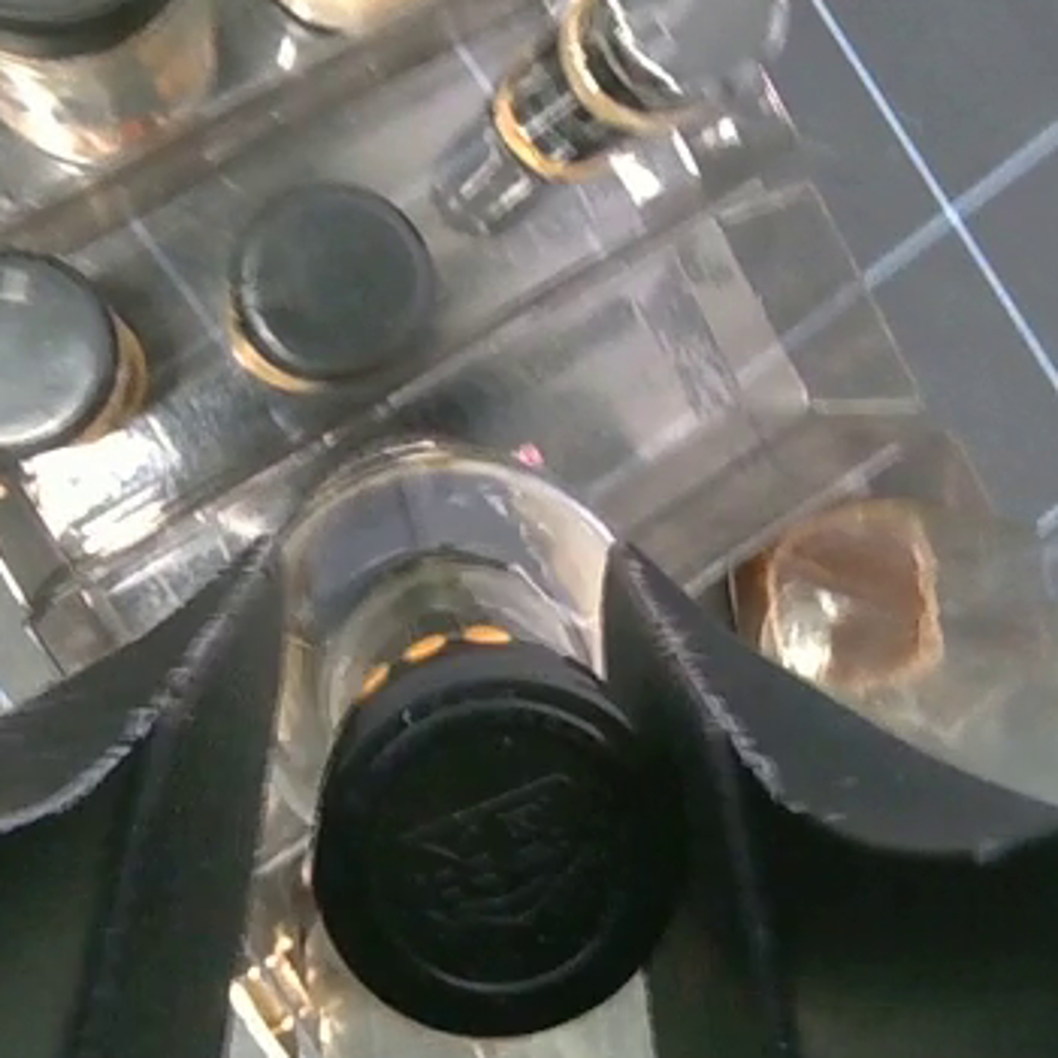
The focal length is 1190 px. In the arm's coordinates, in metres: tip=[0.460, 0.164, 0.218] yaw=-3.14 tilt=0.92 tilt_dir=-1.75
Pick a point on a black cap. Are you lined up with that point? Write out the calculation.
Black cap: at (485, 844)
Spot straight below the gripper: (441, 567)
Gap right in the picture ≈ -0.007 m, ignoring height (the point only appears right of the landing spot because of the viewpoint)
Gap up in the picture ≈ -0.018 m
Picture right, in the arm's axes = (cos(yaw), sin(yaw)) = (cos(-3.14), sin(-3.14)) = (-1.000, -0.002)
Picture up, in the arm's axes = (-sin(yaw), cos(yaw)) = (0.002, -1.000)
Move = gap right * picture right + gap up * picture up = -0.007 * (-1.000, -0.002) + (-0.018) * (0.002, -1.000) = (0.007, 0.018) m
Target = tip + move = (0.460, 0.164) + (0.007, 0.018) = (0.467, 0.182) m
Length of the move = sqrt(0.007^2 + 0.018^2) = 0.019 m
Lined up (within 0.02 m)? 0.019 < 0.02, so yes
